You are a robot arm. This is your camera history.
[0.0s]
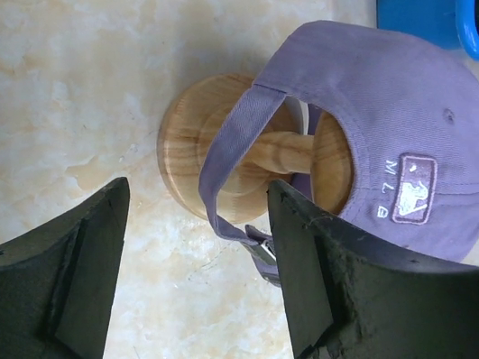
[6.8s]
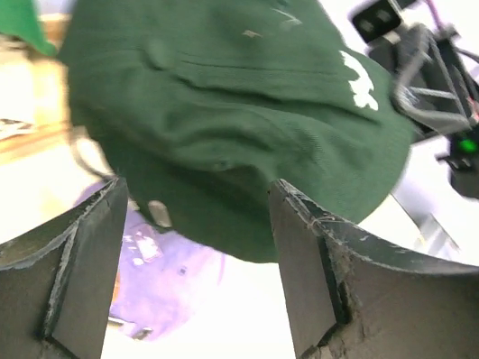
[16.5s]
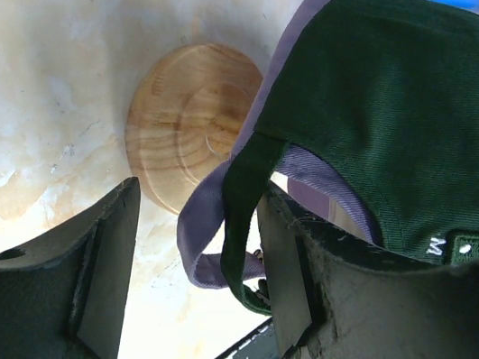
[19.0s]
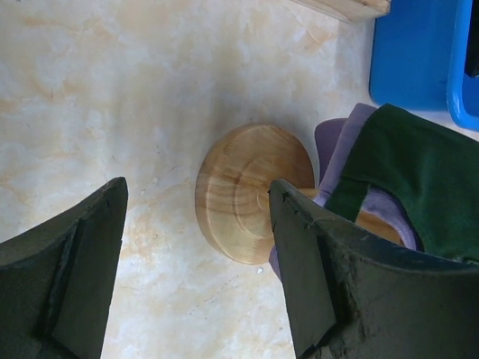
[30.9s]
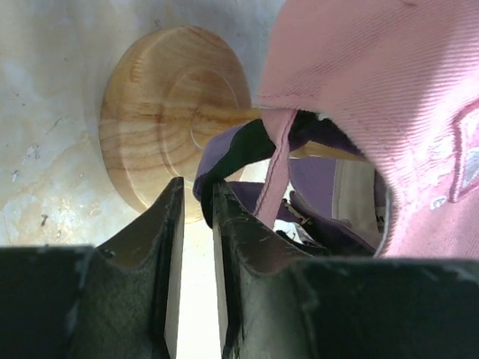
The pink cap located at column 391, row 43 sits 3in from the gripper's fingertips.
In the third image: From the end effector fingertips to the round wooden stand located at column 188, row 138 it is 5in.
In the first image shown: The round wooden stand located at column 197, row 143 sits 7in from the gripper's fingertips.
